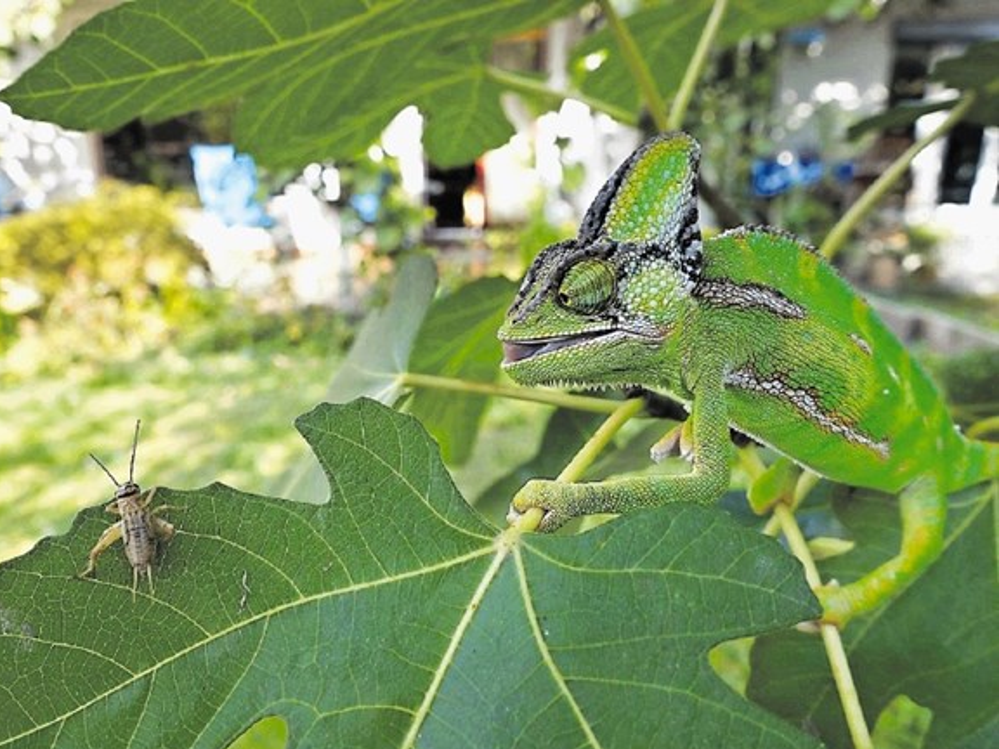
So which is further, the plant stem at pixel column 510, row 392 or the spot at pixel column 23, row 654? Answer: The plant stem at pixel column 510, row 392
Order the large green leaf at pixel column 372, row 363 and the spot at pixel column 439, row 602 by distance to the camera: which is closest? Answer: The spot at pixel column 439, row 602
Which lies at the greater depth: the spot at pixel column 361, row 621 or the spot at pixel column 486, row 134? Answer: The spot at pixel column 486, row 134
Not the pixel distance, the real one: how far is the spot at pixel column 439, row 602 from the plant stem at pixel column 510, row 392? Give it in centimeters. Answer: 10.5 centimetres
